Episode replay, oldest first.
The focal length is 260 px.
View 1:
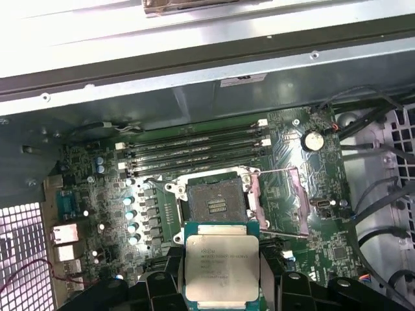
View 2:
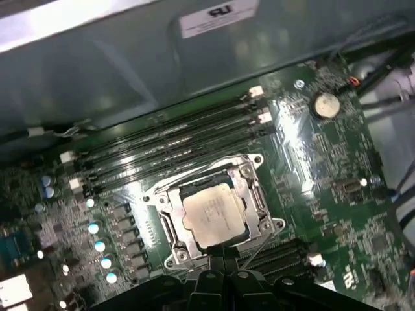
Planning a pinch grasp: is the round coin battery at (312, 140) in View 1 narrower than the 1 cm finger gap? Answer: No.
